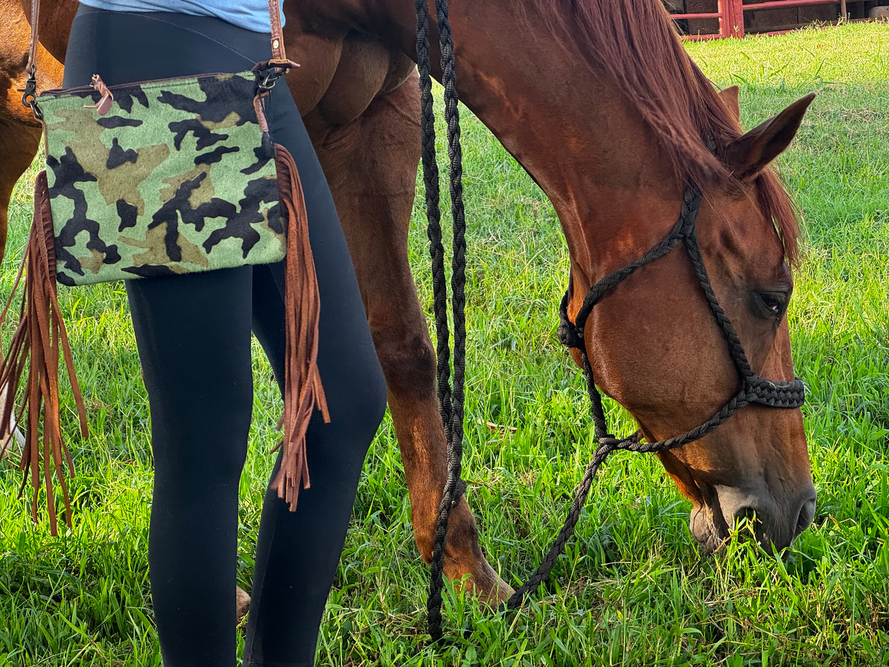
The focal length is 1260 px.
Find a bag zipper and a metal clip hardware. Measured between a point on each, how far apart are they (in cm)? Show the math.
Bag zipper: at (133, 85), depth ≈ 138.3 cm
Metal clip hardware: at (31, 94), depth ≈ 141.8 cm
Offset across the image ≈ 12.3 cm
Depth offset = 141.8 - 138.3 = 3.5 cm
Distance = √(offset across the image² + depth offset²) = √(12.3² + 3.5²) = 12.8 cm
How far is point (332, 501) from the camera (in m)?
1.526
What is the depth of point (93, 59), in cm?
140.3
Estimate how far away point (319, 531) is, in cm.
152.2
